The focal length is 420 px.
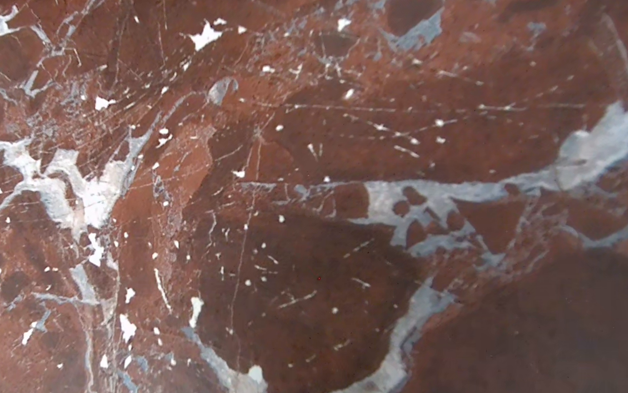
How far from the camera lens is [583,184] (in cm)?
14.8

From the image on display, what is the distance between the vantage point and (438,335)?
0.142m

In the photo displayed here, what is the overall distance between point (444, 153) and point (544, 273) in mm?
43

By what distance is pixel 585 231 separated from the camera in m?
0.146

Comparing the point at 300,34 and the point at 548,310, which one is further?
the point at 300,34

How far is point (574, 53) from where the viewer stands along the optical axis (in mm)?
156

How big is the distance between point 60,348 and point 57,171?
0.068 metres

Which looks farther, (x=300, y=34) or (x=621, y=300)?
(x=300, y=34)

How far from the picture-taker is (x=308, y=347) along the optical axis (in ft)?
0.468

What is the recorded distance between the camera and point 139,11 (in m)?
0.170

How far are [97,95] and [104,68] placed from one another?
11 mm

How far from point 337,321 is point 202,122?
8.3 centimetres

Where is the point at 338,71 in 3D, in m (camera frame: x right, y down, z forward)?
(0.007, -0.041, 0.159)

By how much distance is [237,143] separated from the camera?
0.514 feet

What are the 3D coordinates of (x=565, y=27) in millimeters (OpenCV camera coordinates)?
(73, -48, 157)

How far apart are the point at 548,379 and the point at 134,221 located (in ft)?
0.456

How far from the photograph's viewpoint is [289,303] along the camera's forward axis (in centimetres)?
14.6

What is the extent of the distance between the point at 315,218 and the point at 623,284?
8.4 centimetres

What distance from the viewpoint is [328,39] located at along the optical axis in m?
0.162

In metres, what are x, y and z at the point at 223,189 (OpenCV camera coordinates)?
(-0.034, -0.002, 0.154)
